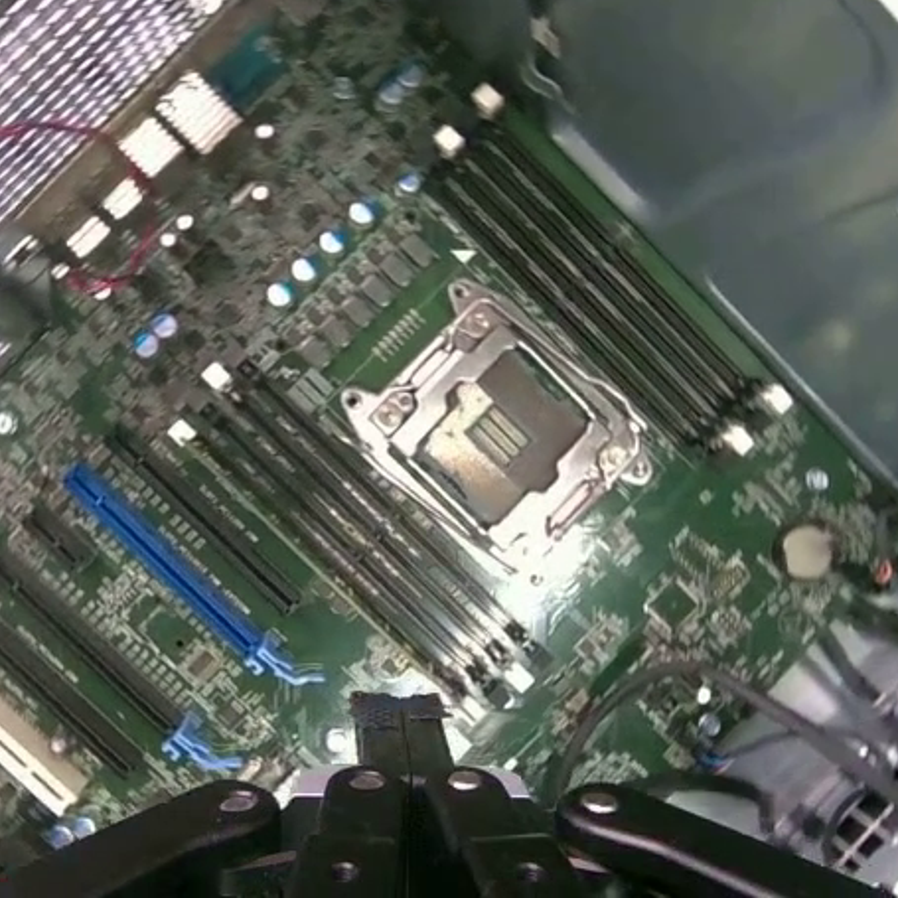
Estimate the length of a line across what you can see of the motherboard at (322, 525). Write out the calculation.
True size ≈ 31.5 cm
Edges: (15, 838), (624, 220)
Apparent size = sqrt((624 - 15)^2 + (838 - 220)^2) = 868 px
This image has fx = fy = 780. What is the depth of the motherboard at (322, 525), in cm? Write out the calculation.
Distance = focal length * true size / apparent size = 780 * 31.5 / 868 = 28.3 cm
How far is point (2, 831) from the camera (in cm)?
27.6
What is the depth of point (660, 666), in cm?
28.3
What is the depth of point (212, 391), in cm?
27.9
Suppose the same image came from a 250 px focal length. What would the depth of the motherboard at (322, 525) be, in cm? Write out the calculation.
Distance = focal length * true size / apparent size = 250 * 31.5 / 868 = 9.1 cm
